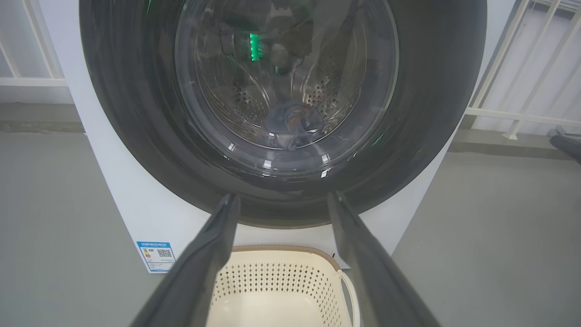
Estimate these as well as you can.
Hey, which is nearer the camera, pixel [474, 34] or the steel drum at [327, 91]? Pixel [474, 34]
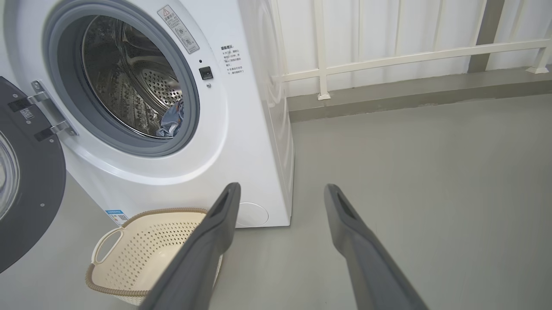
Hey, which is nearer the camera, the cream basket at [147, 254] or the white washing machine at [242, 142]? The white washing machine
